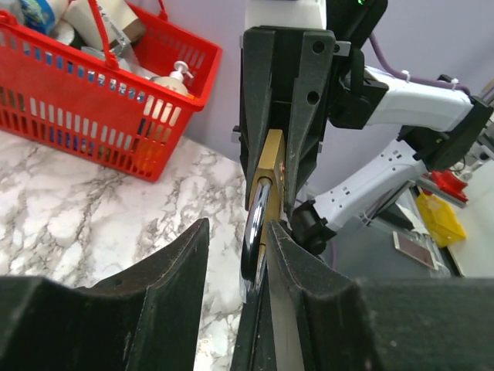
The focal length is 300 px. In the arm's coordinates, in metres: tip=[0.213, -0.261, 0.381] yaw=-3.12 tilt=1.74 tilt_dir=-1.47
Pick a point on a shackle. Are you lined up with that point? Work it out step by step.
Shackle: pixel (255, 220)
Going straight down, the gripper lands at: (236, 227)
Error right in the image ~ 0.006 m
Error up in the image ~ -0.002 m
Image right, in the arm's axes = (cos(yaw), sin(yaw)) = (cos(-3.12), sin(-3.12)) = (-1.000, -0.022)
Image up, in the arm's axes = (-sin(yaw), cos(yaw)) = (0.022, -1.000)
Move = error right * image right + error up * image up = 0.006 * (-1.000, -0.022) + (-0.002) * (0.022, -1.000) = (-0.006, 0.002) m
New position = tip + move = (0.213, -0.261) + (-0.006, 0.002) = (0.207, -0.259) m
Length of the move = sqrt((-0.006)**2 + 0.002**2) = 0.006 m
Lined up (within 0.02 m)? 0.006 < 0.02, so yes
